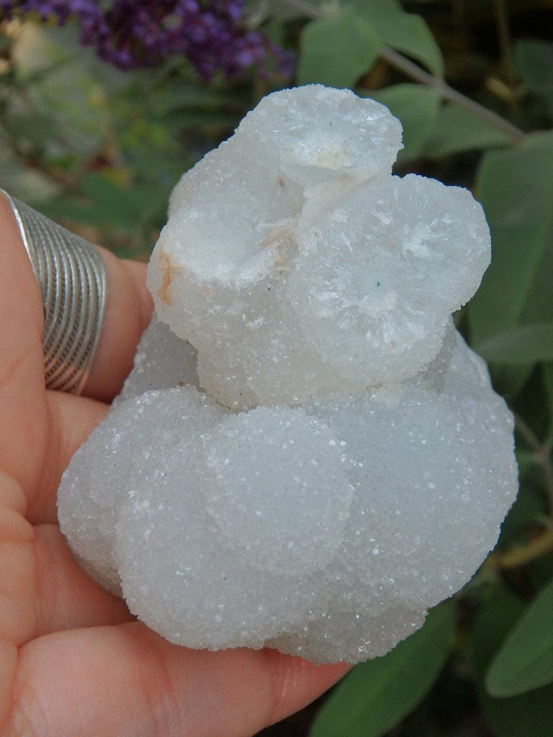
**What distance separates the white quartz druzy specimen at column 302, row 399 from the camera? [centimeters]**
16.2 cm

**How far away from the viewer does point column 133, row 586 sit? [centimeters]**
15.2 cm

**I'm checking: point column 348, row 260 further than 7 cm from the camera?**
yes

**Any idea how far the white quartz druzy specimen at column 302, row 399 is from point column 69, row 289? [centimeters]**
4.5 cm

